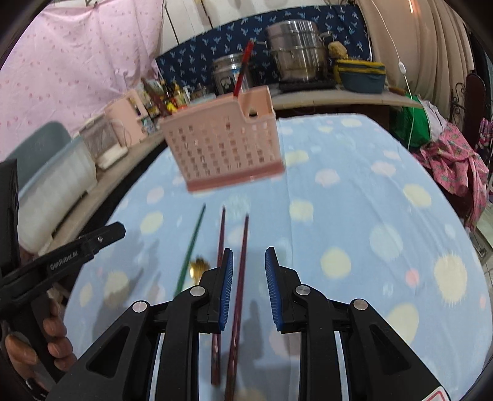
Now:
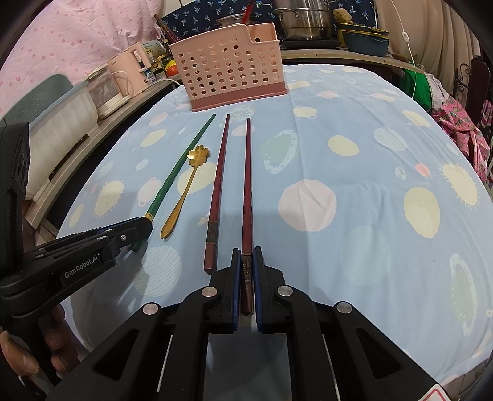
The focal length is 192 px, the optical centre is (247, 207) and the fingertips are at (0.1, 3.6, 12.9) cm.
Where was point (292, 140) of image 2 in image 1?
[287, 258]
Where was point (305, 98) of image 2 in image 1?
[302, 186]
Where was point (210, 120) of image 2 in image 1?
[206, 213]
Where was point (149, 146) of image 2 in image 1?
[149, 234]
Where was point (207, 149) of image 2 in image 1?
[205, 263]
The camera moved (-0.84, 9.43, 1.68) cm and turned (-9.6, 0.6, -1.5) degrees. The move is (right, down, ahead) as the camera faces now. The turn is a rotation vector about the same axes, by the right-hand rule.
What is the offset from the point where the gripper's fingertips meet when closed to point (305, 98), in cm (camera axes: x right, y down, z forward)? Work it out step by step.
Match in image 1: (302, 186)
Lens distortion: too large to triangulate
Estimated depth ≈ 26.0 cm
Right of the camera ≈ 9.2 cm
Down from the camera ≈ -17.3 cm
Offset = (right, down, depth) - fingertips = (9.2, -17.3, 26.0) - (0.1, 3.6, 12.9) = (9.1, -20.9, 13.1) cm
Would the fingertips close on that exact spot? no
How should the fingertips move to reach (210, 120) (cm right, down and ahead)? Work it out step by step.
Match in image 1: (206, 213)
Lens distortion: too large to triangulate
Estimated depth ≈ 27.1 cm
Right of the camera ≈ -5.7 cm
Down from the camera ≈ -13.4 cm
Offset = (right, down, depth) - fingertips = (-5.7, -13.4, 27.1) - (0.1, 3.6, 12.9) = (-5.8, -17.0, 14.2) cm
Would the fingertips close on that exact spot? no
